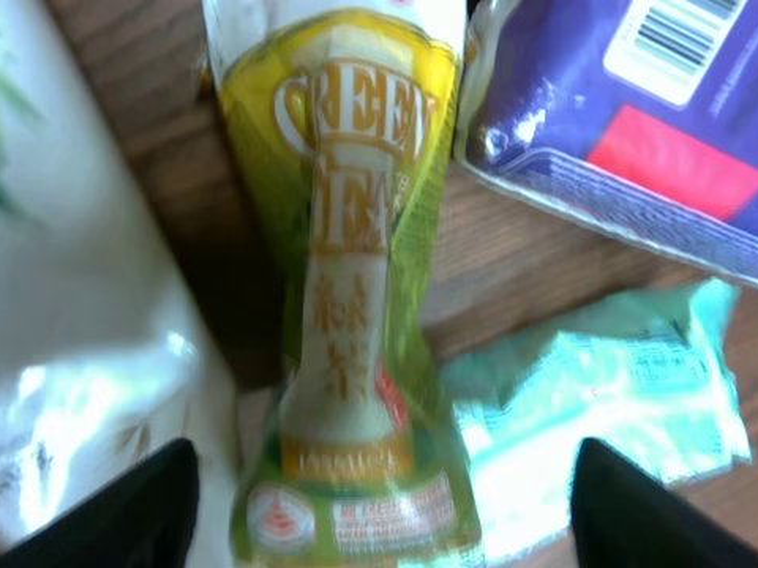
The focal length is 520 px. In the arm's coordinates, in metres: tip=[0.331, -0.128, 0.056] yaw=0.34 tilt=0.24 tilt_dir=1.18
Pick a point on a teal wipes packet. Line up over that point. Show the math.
Teal wipes packet: pixel (615, 373)
Where the gripper would land: (370, 466)
Gap right in the image ~ 0.080 m
Gap up in the image ~ -0.007 m (measured in the arm's xy plane; from this camera angle, the point appears above the landing spot)
Image right, in the arm's axes = (cos(yaw), sin(yaw)) = (cos(0.34), sin(0.34)) = (0.943, 0.333)
Image up, in the arm's axes = (-sin(yaw), cos(yaw)) = (-0.333, 0.943)
Move = gap right * image right + gap up * image up = 0.080 * (0.943, 0.333) + (-0.007) * (-0.333, 0.943) = (0.078, 0.020) m
Target = tip + move = (0.331, -0.128) + (0.078, 0.020) = (0.409, -0.108) m
Distance to move = sqrt(0.078**2 + 0.020**2) = 0.081 m
Lined up already (within 0.02 m)? 0.081 >= 0.02, so no
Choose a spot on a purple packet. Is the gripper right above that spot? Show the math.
Purple packet: pixel (670, 117)
Where the gripper would land: (370, 466)
Gap right in the image ~ 0.056 m
Gap up in the image ~ 0.063 m
Image right, in the arm's axes = (cos(yaw), sin(yaw)) = (cos(0.34), sin(0.34)) = (0.943, 0.333)
Image up, in the arm's axes = (-sin(yaw), cos(yaw)) = (-0.333, 0.943)
Move = gap right * image right + gap up * image up = 0.056 * (0.943, 0.333) + 0.063 * (-0.333, 0.943) = (0.032, 0.078) m
Target = tip + move = (0.331, -0.128) + (0.032, 0.078) = (0.363, -0.050) m
Distance to move = sqrt(0.032**2 + 0.078**2) = 0.084 m
Lined up (within 0.02 m)? 0.084 >= 0.02, so no
